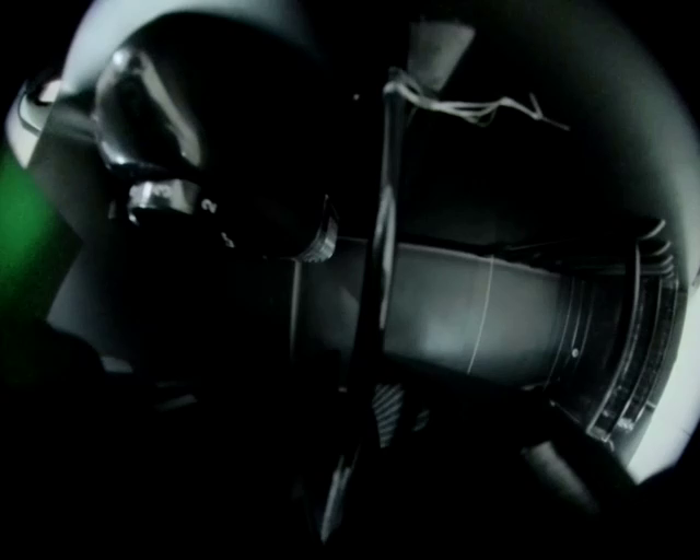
(1) Is the separation between the pale back panel at <459, 317> and the camera under 0.41m? (Y/N)
Solution: Y
(2) Is the separation between the point at <498, 352> and the camera under 0.1m? (Y/N)
Solution: N
(3) Tell me how far it is between the pale back panel at <459, 317> and the point at <498, 352>.
Solution: From the pale back panel at <459, 317> to the point at <498, 352> it is 0.111m.
